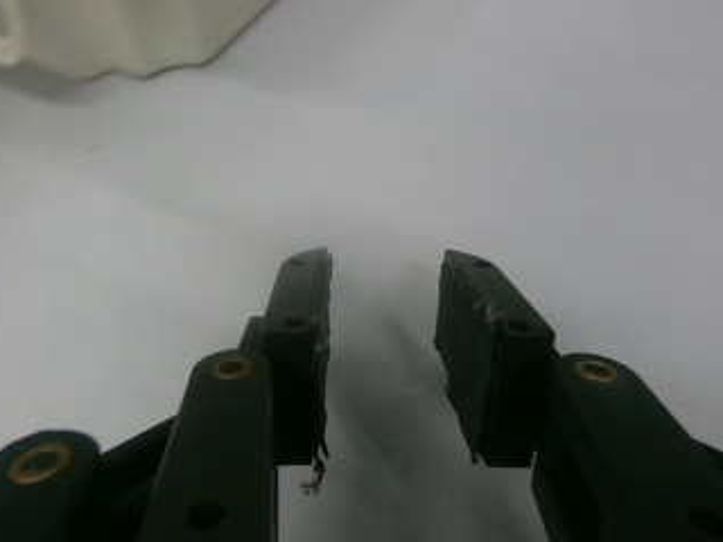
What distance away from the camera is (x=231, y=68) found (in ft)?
0.57

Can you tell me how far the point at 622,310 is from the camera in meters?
0.13

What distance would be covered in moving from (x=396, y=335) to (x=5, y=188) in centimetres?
12.3

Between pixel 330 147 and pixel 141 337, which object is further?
pixel 330 147

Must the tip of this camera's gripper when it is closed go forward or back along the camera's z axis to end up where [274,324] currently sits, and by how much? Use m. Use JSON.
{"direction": "back", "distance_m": 0.039}

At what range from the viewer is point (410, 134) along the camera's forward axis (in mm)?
158

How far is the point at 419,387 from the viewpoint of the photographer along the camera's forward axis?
114 millimetres

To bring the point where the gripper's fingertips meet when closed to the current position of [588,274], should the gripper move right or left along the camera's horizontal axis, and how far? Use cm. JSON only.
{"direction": "right", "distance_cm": 5.7}

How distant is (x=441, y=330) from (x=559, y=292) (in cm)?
3.7

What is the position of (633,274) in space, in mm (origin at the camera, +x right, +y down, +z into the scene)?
(72, 1, 133)

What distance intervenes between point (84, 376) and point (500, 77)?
15.9 centimetres

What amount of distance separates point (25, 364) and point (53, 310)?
15 millimetres

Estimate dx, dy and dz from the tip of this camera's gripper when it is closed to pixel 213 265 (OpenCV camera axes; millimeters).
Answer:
(-42, -8, 16)

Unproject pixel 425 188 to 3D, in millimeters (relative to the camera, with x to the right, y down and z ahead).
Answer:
(19, -24, 146)

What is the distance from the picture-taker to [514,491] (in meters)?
0.10

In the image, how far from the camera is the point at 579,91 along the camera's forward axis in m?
0.17

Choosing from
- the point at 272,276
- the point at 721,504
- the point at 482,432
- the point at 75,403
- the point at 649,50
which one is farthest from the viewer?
the point at 649,50

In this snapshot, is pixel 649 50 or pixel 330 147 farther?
pixel 649 50

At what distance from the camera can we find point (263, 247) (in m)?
0.13

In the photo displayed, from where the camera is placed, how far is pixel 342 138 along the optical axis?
156mm

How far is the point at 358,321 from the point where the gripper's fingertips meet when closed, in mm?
12

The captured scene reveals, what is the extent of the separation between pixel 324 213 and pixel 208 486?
3.84 inches

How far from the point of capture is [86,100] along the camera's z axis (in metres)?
0.16

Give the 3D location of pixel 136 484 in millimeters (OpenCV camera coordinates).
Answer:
(-30, 28, 63)

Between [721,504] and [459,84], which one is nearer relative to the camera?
[721,504]

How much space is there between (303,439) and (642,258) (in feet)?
0.35

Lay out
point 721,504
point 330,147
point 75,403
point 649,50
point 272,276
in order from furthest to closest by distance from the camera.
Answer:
point 649,50 → point 330,147 → point 272,276 → point 75,403 → point 721,504
